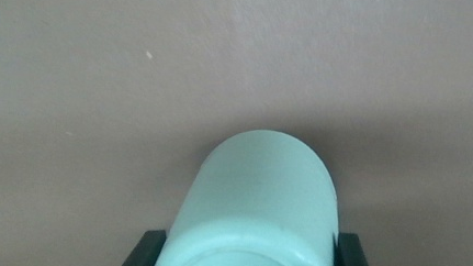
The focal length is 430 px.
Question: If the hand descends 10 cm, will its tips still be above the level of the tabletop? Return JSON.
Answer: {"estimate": false}

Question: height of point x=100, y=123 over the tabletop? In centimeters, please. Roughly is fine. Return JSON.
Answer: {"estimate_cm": 0}

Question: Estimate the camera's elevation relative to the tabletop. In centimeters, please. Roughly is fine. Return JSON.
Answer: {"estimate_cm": 21}

